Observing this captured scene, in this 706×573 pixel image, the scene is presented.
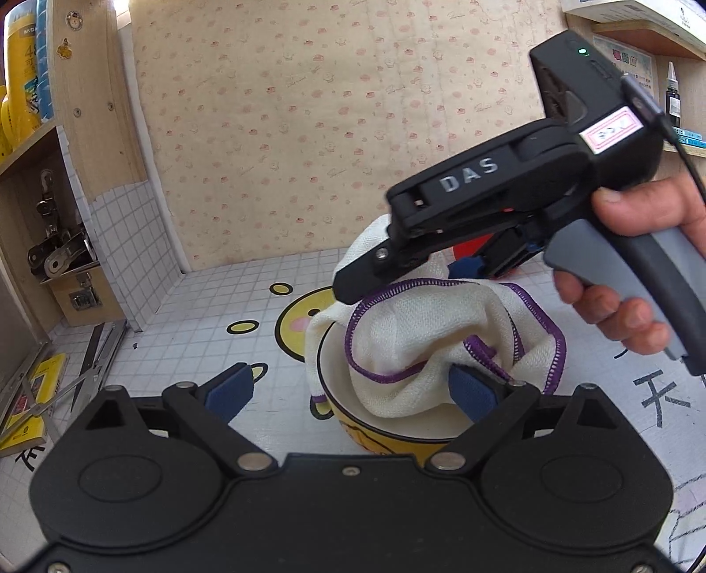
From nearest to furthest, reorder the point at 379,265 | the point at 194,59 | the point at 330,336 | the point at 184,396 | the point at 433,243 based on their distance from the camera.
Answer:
the point at 184,396, the point at 433,243, the point at 379,265, the point at 330,336, the point at 194,59

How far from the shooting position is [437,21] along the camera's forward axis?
0.275m

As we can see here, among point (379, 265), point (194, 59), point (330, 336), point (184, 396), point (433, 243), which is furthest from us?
point (194, 59)

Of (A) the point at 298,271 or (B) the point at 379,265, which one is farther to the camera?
(A) the point at 298,271

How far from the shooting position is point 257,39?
11.17 inches

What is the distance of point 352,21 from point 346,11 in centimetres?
1.5

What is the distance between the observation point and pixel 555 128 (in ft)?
0.294

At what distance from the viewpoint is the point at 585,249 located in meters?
0.115

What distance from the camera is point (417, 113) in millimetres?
343

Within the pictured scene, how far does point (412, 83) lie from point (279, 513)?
0.400 metres

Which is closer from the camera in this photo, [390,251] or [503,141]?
[503,141]

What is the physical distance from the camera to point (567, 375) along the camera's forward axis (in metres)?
0.197

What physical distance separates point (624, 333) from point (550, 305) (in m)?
0.171

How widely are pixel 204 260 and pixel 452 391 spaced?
0.410 meters

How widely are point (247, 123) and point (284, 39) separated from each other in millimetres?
112

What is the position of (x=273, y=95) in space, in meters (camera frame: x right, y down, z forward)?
(-0.087, -0.221, 0.322)

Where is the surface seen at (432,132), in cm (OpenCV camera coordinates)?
(9.9, -18.7, 35.5)

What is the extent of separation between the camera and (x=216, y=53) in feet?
0.942

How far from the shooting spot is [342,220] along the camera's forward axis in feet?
1.373

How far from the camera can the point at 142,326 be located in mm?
326

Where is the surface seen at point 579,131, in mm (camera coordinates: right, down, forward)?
(89, -61, 94)

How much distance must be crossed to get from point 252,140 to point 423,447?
368 mm
